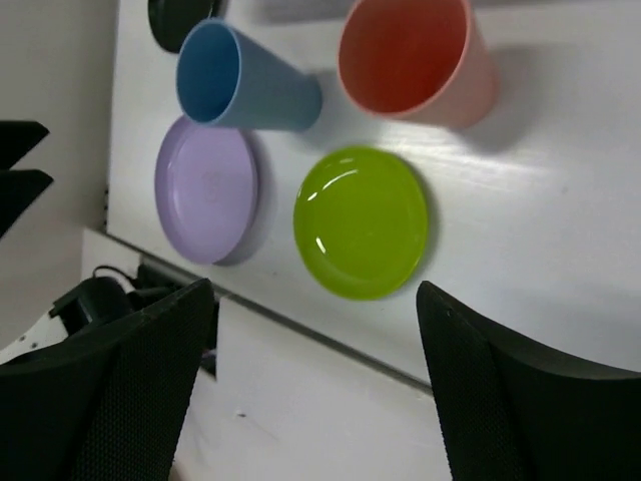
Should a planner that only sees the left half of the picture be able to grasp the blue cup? yes
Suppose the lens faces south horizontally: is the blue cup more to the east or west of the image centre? east
